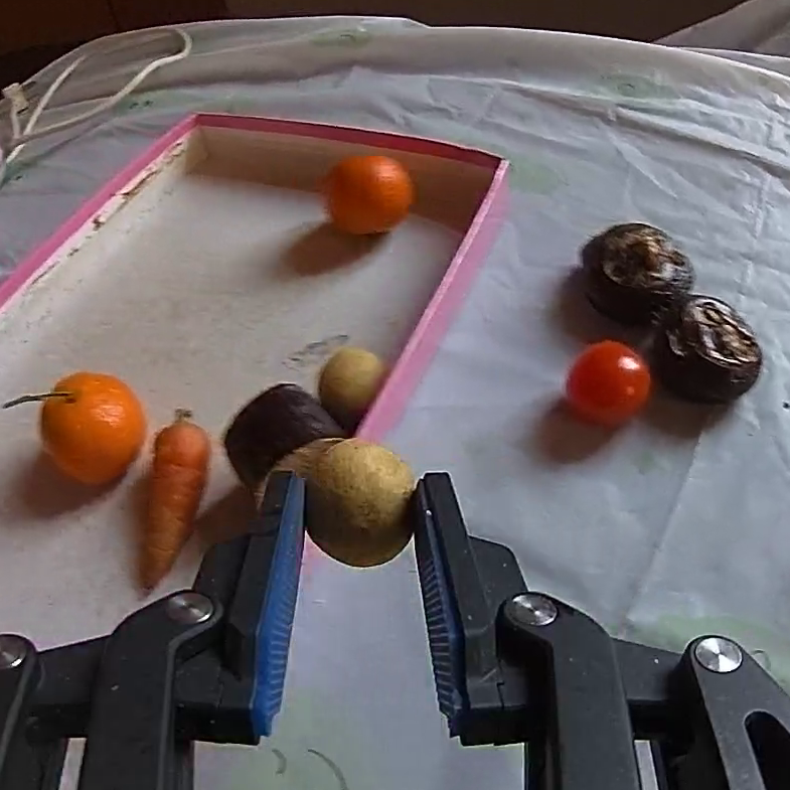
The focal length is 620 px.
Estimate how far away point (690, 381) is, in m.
0.194
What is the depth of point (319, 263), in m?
0.277
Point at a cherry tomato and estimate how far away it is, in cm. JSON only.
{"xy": [609, 380], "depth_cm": 19.3}
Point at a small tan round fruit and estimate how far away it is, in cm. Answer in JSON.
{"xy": [357, 494], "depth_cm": 11.7}
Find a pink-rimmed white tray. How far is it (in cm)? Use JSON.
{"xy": [200, 281], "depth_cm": 28.1}
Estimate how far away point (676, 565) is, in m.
0.164
